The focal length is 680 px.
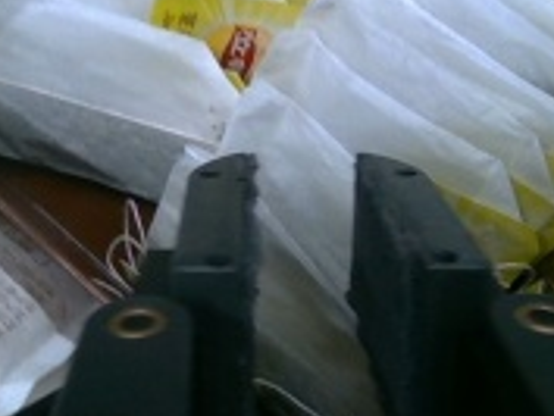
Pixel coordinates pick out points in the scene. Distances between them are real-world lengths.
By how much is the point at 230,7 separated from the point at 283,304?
0.185 ft

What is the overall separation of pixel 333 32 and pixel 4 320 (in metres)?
0.074

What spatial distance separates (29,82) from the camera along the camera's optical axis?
0.132 meters

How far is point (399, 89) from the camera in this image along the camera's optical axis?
0.119m

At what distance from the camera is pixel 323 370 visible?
11.8 centimetres

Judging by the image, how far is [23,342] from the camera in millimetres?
107

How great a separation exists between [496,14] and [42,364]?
9.7cm

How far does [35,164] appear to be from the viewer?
0.146 metres

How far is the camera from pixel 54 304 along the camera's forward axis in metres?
0.115

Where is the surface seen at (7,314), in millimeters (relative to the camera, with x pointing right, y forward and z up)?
(-43, 109, -17)

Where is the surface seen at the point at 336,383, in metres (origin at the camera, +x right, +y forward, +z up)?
(0.010, 0.118, -0.029)

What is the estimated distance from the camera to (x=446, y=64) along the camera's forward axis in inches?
4.69

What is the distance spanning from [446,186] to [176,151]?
0.051 metres

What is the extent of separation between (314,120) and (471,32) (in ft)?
0.104

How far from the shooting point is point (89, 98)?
131 mm

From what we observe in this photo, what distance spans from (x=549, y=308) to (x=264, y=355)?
6.1cm

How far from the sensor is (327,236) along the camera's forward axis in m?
0.114

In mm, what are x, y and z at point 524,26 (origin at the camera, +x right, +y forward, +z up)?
(43, 120, 32)
